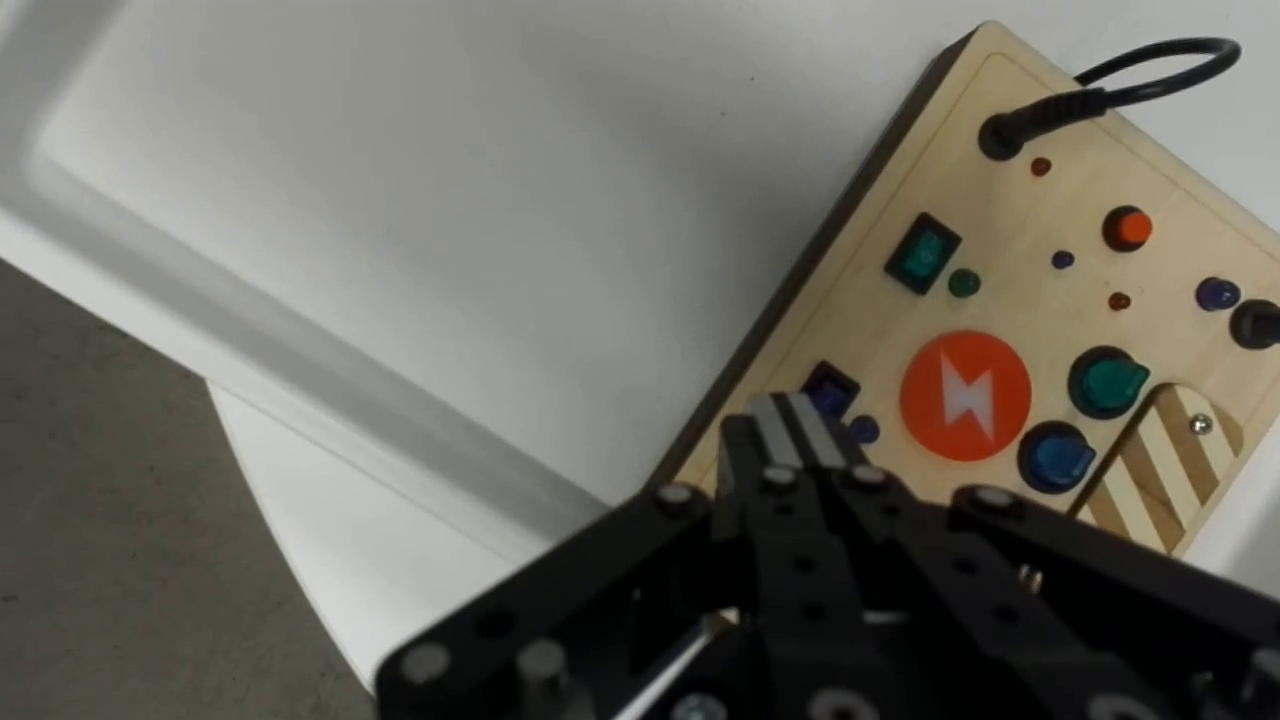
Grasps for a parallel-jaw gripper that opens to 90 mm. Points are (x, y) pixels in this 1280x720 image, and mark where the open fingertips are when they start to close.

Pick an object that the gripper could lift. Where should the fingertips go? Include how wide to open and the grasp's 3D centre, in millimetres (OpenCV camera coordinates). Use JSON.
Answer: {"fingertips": [[1005, 457], [1119, 459]], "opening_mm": 35, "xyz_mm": [127, 29, 221]}

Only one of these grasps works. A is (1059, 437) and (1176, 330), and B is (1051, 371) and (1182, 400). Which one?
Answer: B

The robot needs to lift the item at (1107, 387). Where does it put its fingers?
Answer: [[1069, 387], [1167, 375]]

